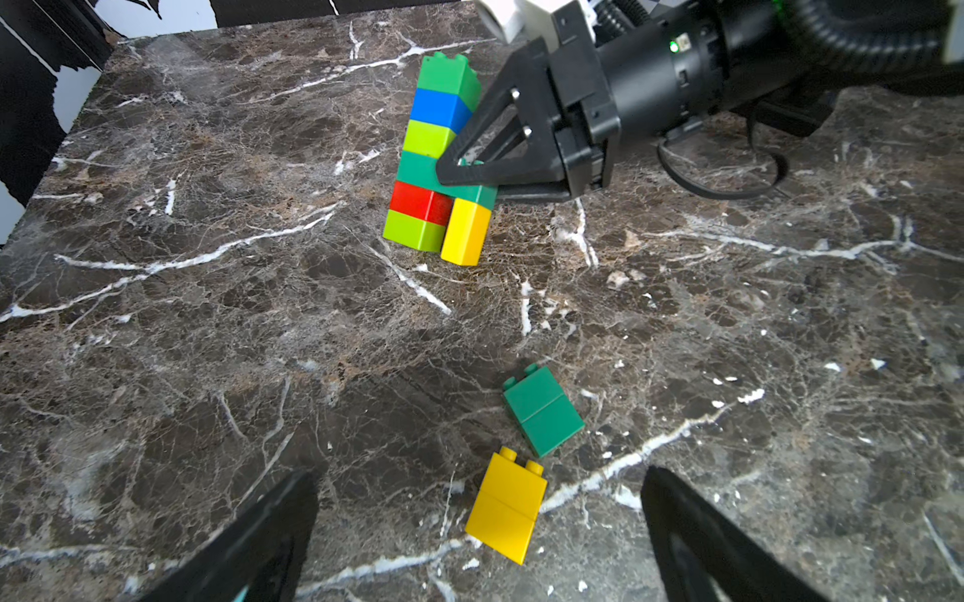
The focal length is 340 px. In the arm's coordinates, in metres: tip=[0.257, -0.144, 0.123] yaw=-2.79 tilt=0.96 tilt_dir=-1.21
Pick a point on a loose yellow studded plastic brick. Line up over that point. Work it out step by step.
Loose yellow studded plastic brick: at (506, 506)
Going straight down, the gripper lands at: (476, 483)
Offset right in the image ≈ 0.016 m
Offset up in the image ≈ -0.010 m
Image right, in the arm's axes = (cos(yaw), sin(yaw)) = (cos(-2.79), sin(-2.79)) = (-0.939, -0.344)
Image up, in the arm's axes = (-sin(yaw), cos(yaw)) = (0.344, -0.939)
Move = offset right × image right + offset up × image up = 0.016 × (-0.939, -0.344) + (-0.010) × (0.344, -0.939) = (-0.018, 0.004) m
Target = tip + move = (0.257, -0.144) + (-0.018, 0.004) = (0.239, -0.140) m
Length of the move = √((-0.018)² + 0.004²) = 0.018 m
Lined up before moving (within 0.02 m)? 0.018 < 0.02, so yes
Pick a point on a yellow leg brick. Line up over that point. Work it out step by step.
Yellow leg brick: at (466, 232)
Going straight down, the gripper lands at: (476, 483)
Offset right in the image ≈ -0.005 m
Offset up in the image ≈ 0.141 m
Image right, in the arm's axes = (cos(yaw), sin(yaw)) = (cos(-2.79), sin(-2.79)) = (-0.939, -0.344)
Image up, in the arm's axes = (-sin(yaw), cos(yaw)) = (0.344, -0.939)
Move = offset right × image right + offset up × image up = -0.005 × (-0.939, -0.344) + 0.141 × (0.344, -0.939) = (0.053, -0.131) m
Target = tip + move = (0.257, -0.144) + (0.053, -0.131) = (0.310, -0.275) m
Length of the move = √(0.053² + (-0.131)²) = 0.141 m
Lined up before moving (within 0.02 m)? 0.141 ≥ 0.02, so no
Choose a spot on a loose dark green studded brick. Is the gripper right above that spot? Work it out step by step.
Loose dark green studded brick: at (541, 409)
Going straight down, the gripper lands at: (476, 483)
Offset right in the image ≈ 0.039 m
Offset up in the image ≈ 0.036 m
Image right, in the arm's axes = (cos(yaw), sin(yaw)) = (cos(-2.79), sin(-2.79)) = (-0.939, -0.344)
Image up, in the arm's axes = (-sin(yaw), cos(yaw)) = (0.344, -0.939)
Move = offset right × image right + offset up × image up = 0.039 × (-0.939, -0.344) + 0.036 × (0.344, -0.939) = (-0.024, -0.047) m
Target = tip + move = (0.257, -0.144) + (-0.024, -0.047) = (0.233, -0.191) m
Length of the move = √((-0.024)² + (-0.047)²) = 0.053 m
Lined up (within 0.02 m)? 0.053 ≥ 0.02, so no
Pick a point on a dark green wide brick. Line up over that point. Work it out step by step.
Dark green wide brick: at (417, 169)
Going straight down, the gripper lands at: (476, 483)
Offset right in the image ≈ -0.036 m
Offset up in the image ≈ 0.176 m
Image right, in the arm's axes = (cos(yaw), sin(yaw)) = (cos(-2.79), sin(-2.79)) = (-0.939, -0.344)
Image up, in the arm's axes = (-sin(yaw), cos(yaw)) = (0.344, -0.939)
Move = offset right × image right + offset up × image up = -0.036 × (-0.939, -0.344) + 0.176 × (0.344, -0.939) = (0.094, -0.153) m
Target = tip + move = (0.257, -0.144) + (0.094, -0.153) = (0.351, -0.297) m
Length of the move = √(0.094² + (-0.153)²) = 0.180 m
Lined up before moving (within 0.02 m)? 0.180 ≥ 0.02, so no
